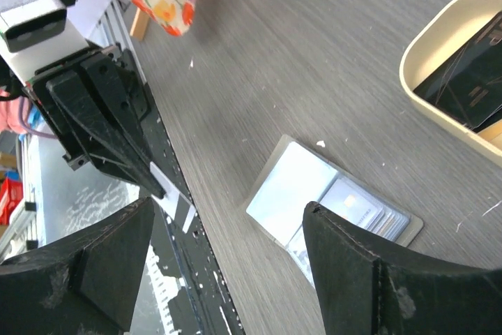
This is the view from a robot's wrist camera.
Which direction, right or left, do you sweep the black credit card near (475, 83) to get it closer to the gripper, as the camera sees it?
Left.
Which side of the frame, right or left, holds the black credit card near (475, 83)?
Right.
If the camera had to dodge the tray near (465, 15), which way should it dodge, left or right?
Left.
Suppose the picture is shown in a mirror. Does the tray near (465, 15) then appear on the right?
No.
